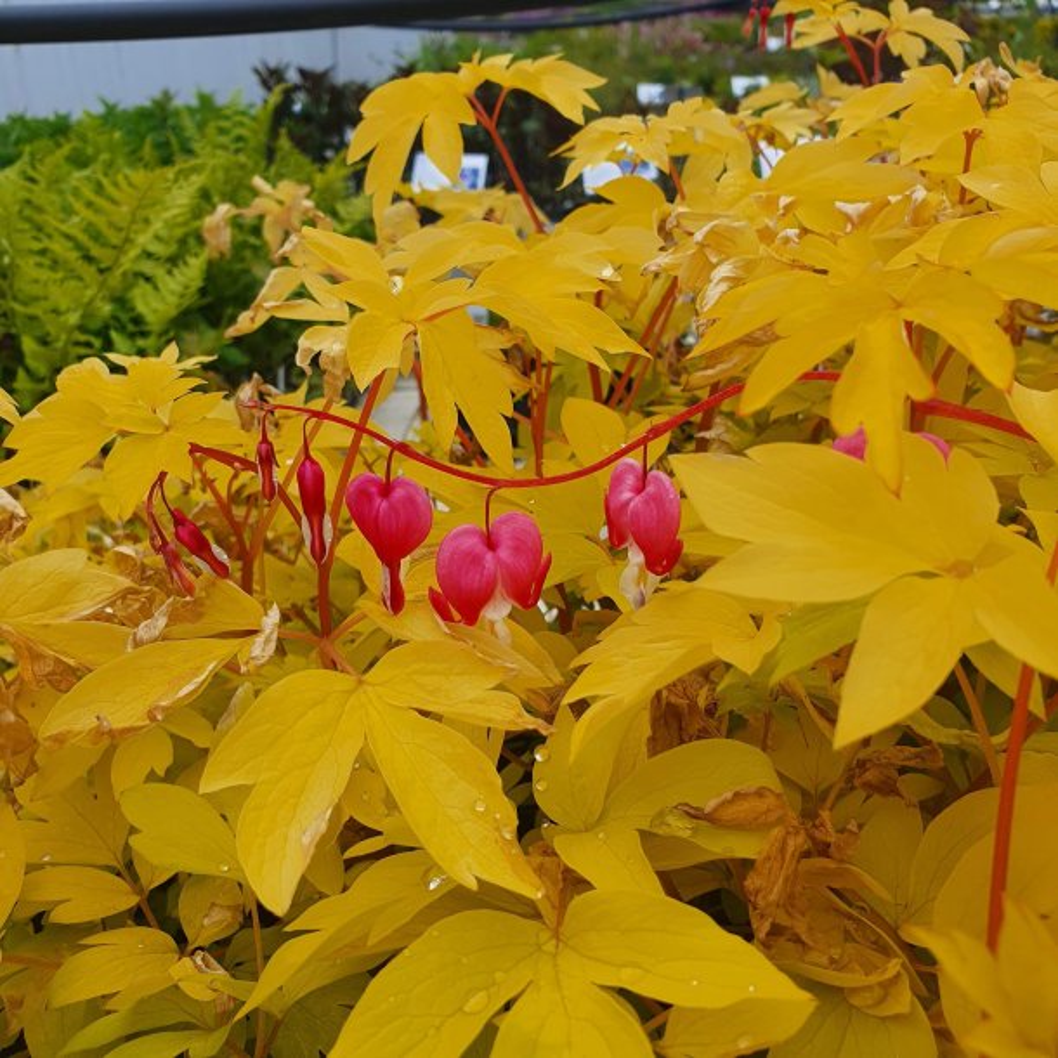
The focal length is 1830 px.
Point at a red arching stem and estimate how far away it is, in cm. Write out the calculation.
Position in the image: (640, 441)
Endpoints: (245, 406), (1029, 434)
Apparent span = √((1029 - 245)² + (434 - 406)²) = 784 px
Real span ≈ 16.1 cm
Distance = focal length · real span / apparent span = 1830 · 16.1 / 784 = 37.6 cm
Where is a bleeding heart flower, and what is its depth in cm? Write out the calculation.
Position in the image: (642, 524)
Endpoints: (635, 460), (642, 604)
Apparent span = √((642 - 635)² + (604 - 460)²) = 144 px
Real span ≈ 3.0 cm
Distance = focal length · real span / apparent span = 1830 · 3.0 / 144 = 38.1 cm
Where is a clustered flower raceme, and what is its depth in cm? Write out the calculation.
Position in the image: (465, 552)
Endpoints: (153, 526), (679, 547)
Apparent span = √((679 - 153)² + (547 - 526)²) = 526 px
Real span ≈ 11.0 cm
Distance = focal length · real span / apparent span = 1830 · 11.0 / 526 = 38.3 cm
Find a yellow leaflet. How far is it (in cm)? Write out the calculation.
Position in the image: (288, 776)
Endpoints: (259, 897), (314, 672)
Apparent span = √((314 - 259)² + (897 - 672)²) = 232 px
Real span ≈ 4.4 cm
Distance = focal length · real span / apparent span = 1830 · 4.4 / 232 = 34.7 cm
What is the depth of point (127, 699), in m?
0.372
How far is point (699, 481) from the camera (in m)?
0.326
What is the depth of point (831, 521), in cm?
31.9
